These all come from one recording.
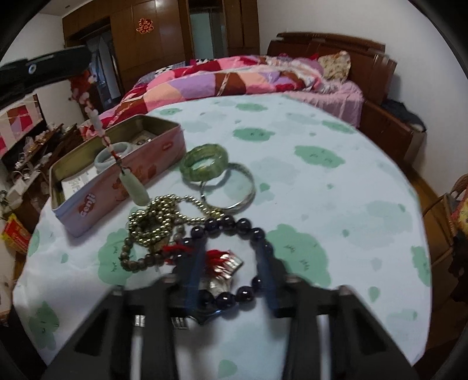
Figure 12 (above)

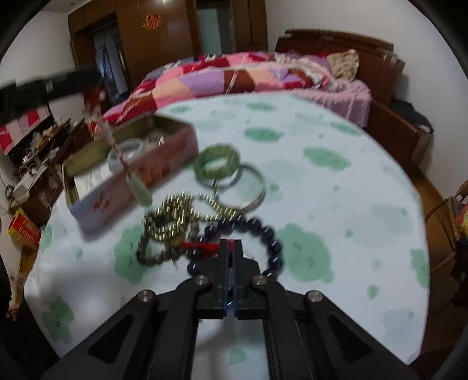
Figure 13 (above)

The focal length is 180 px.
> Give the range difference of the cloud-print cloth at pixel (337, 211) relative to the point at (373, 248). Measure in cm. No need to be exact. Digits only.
4
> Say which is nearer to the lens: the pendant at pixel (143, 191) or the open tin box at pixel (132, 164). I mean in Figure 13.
pendant
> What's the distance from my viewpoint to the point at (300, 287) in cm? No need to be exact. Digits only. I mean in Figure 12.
7
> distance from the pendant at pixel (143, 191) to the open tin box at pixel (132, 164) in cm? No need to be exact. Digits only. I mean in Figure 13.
5
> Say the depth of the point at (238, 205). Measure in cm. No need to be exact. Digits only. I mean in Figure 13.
19
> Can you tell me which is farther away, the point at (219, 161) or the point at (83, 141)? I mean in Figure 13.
point at (83, 141)
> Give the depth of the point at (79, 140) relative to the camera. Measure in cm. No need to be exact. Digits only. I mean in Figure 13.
149
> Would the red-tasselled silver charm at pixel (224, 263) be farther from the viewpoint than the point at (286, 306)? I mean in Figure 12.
Yes.
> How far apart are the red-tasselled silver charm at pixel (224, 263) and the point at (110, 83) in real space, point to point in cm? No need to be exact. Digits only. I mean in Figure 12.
524
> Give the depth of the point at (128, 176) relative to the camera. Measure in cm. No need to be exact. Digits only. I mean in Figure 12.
12
